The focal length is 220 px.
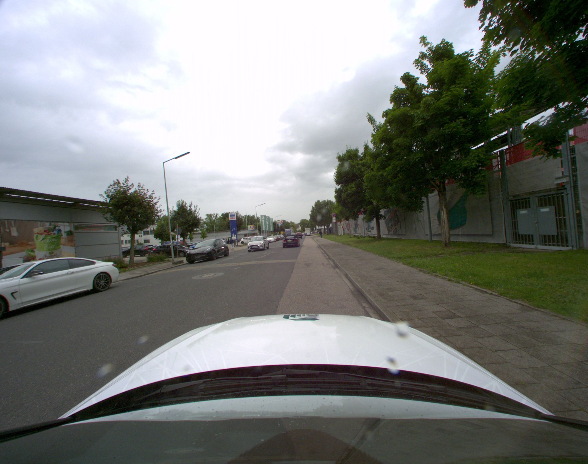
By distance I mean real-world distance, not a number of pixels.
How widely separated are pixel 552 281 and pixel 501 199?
7.35 m

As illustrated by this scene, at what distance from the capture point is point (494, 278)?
461 centimetres

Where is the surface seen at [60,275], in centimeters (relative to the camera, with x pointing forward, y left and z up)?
(659, 713, -133)

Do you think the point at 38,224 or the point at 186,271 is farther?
the point at 38,224

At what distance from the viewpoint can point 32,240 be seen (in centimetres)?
1335

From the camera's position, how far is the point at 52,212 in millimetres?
14603

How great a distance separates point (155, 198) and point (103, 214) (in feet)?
14.6

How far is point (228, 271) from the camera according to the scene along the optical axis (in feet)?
30.6

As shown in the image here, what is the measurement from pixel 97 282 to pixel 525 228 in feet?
53.3

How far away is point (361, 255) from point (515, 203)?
6588 mm

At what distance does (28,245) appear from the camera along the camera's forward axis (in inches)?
516

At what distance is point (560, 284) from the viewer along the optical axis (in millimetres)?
3967

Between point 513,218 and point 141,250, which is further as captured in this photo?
point 141,250

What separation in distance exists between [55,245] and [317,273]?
1798 cm

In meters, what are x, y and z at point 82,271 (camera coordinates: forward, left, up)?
(7.28, 7.12, -1.35)

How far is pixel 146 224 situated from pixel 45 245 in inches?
215

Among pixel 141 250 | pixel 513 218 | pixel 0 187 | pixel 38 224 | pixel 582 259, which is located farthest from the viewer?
pixel 141 250

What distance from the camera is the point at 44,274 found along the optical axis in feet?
20.5

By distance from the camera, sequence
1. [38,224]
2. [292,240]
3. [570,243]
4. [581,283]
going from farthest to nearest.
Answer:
[292,240]
[38,224]
[570,243]
[581,283]

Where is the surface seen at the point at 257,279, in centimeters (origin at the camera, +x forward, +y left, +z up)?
(735, 135, -159)

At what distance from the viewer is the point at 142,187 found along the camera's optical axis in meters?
17.5

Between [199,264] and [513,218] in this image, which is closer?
[513,218]

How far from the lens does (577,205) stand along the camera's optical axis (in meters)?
6.99
